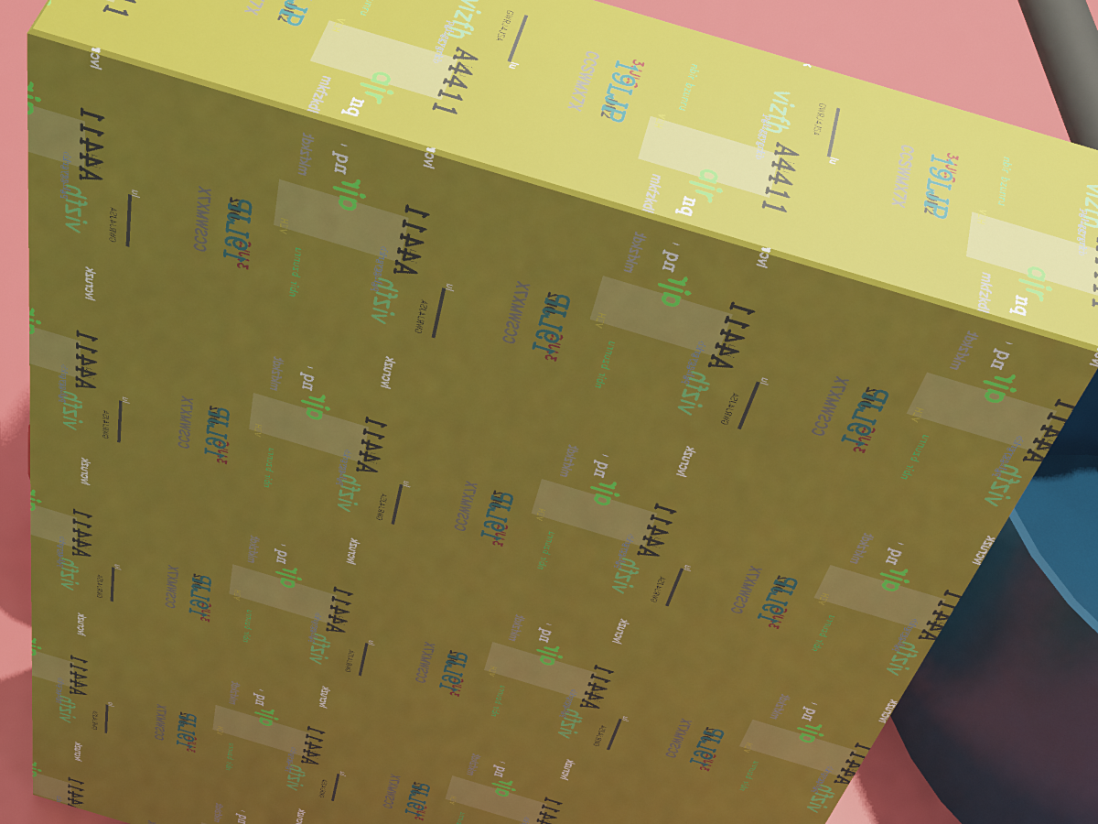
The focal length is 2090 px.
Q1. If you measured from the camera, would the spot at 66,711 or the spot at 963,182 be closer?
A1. spot at 963,182

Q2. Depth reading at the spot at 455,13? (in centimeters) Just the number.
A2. 41.2

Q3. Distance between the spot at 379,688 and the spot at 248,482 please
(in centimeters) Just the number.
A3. 7.8

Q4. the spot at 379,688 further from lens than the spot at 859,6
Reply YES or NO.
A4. NO

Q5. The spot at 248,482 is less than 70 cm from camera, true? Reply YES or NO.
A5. YES

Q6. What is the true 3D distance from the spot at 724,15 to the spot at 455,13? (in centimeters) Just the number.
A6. 50.1

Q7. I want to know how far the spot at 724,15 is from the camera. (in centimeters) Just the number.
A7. 89.6

